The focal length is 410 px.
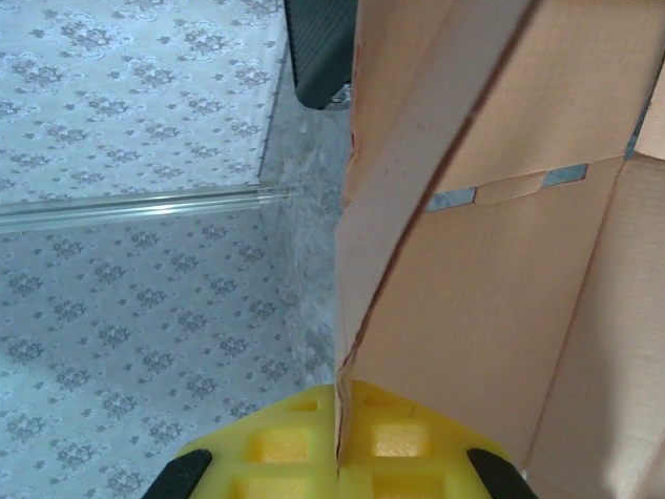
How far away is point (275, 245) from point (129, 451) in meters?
0.41

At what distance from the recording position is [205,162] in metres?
0.74

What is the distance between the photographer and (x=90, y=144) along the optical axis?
2.058 ft

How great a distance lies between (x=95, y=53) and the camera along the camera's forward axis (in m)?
0.49

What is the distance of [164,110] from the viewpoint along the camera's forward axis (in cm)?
60.2

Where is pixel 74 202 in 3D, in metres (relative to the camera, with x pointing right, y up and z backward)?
(-0.472, 0.086, -0.745)

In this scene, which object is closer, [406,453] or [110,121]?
[406,453]

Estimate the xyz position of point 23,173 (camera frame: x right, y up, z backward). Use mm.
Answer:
(-494, 121, -652)

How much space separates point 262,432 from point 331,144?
0.38m

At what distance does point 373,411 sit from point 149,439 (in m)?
0.71

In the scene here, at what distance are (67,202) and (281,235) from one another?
1.328 ft

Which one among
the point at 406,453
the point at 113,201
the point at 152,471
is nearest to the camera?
the point at 406,453

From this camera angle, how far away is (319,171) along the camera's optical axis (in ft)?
1.52

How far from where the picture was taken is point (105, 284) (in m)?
0.74

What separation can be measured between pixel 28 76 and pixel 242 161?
13.44 inches

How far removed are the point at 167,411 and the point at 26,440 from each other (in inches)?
7.86

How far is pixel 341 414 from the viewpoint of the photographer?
0.07 meters

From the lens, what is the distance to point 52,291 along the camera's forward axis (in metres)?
0.71

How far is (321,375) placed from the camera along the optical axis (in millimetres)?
569

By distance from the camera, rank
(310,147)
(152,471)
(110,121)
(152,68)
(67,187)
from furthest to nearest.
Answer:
(67,187)
(152,471)
(110,121)
(152,68)
(310,147)

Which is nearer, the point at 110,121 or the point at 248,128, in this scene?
the point at 110,121

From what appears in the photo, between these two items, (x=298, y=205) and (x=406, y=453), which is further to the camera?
(x=298, y=205)

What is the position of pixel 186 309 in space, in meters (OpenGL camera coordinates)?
(-0.269, -0.110, -0.756)
